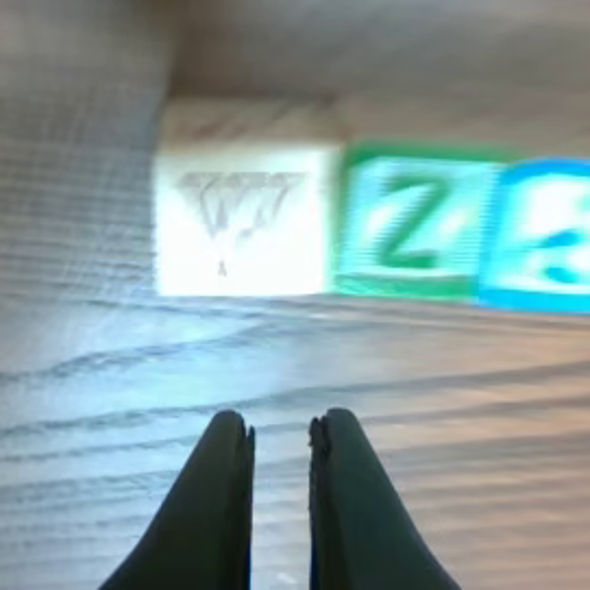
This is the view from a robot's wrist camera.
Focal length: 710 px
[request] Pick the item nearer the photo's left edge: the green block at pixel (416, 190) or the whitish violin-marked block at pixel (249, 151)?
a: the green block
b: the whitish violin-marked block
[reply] b
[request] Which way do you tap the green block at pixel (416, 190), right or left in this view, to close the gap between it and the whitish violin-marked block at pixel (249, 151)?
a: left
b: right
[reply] a
